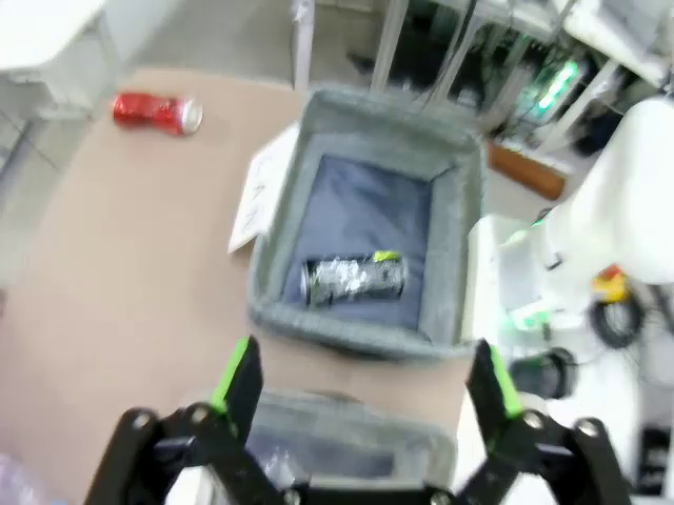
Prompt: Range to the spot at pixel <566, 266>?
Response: 18.1 inches

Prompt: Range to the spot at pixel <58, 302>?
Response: 15.1 inches

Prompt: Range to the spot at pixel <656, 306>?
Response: 25.2 inches

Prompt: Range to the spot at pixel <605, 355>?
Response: 24.0 inches

